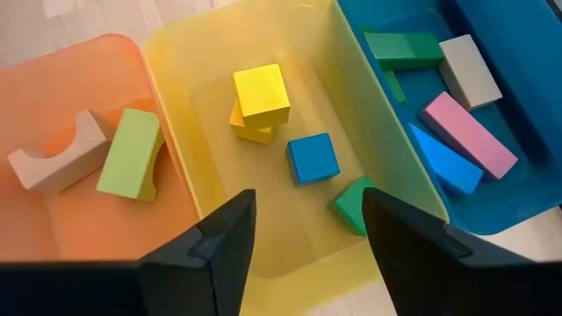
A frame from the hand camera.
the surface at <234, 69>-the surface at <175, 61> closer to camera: The surface at <175, 61>
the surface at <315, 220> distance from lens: 21.7 centimetres
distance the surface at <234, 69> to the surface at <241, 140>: 6.3 centimetres
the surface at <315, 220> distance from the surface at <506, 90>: 18.5 centimetres
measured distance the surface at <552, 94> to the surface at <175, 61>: 26.6 centimetres
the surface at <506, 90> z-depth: 22.6 centimetres
